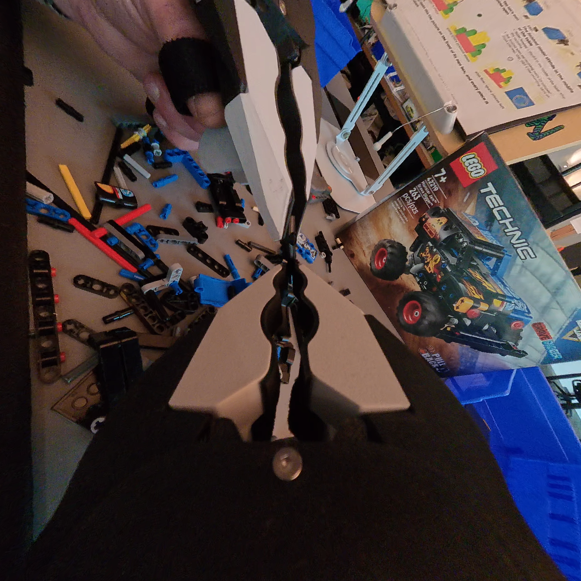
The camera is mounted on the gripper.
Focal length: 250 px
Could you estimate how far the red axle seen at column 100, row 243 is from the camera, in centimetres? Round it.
16 cm, roughly.
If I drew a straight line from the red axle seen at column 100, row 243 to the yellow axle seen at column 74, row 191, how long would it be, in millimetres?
I'd say 39 mm.
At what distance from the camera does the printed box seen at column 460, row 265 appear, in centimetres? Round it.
It's 29 cm away.
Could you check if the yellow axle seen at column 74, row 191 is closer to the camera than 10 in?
yes
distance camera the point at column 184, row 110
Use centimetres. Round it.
Approximately 13 cm.
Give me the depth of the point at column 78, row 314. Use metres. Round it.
Approximately 0.14 m.
